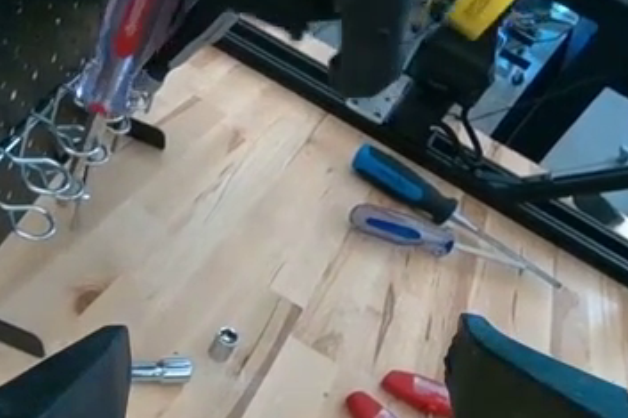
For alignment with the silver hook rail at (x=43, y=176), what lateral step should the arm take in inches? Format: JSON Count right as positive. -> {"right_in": -5.6}
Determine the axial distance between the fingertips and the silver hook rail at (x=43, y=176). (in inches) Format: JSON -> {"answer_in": 11.7}
